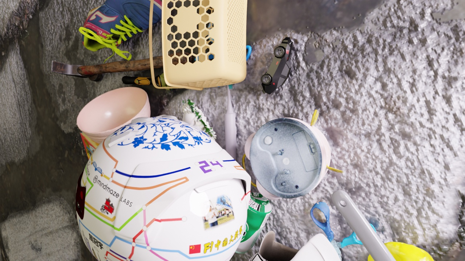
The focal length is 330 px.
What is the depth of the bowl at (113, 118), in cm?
69.7
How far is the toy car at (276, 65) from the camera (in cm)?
51.1
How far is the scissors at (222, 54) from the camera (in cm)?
59.1
